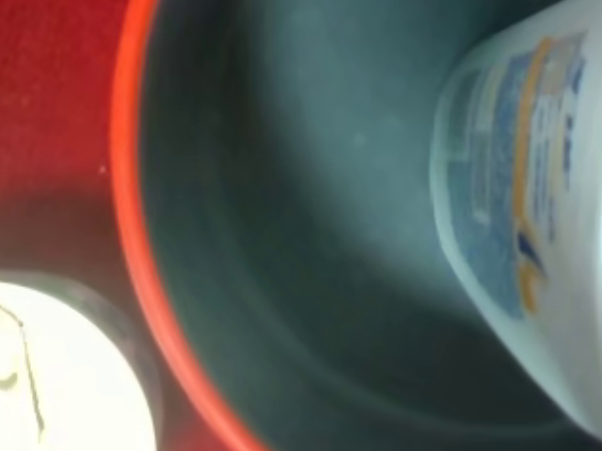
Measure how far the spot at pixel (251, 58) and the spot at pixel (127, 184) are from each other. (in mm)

68

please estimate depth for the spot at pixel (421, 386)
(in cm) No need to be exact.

24

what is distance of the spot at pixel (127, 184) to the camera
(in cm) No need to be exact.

16

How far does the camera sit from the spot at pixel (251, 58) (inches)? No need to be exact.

9

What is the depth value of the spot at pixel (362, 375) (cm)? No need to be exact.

23

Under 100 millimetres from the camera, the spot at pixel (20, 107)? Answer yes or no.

no

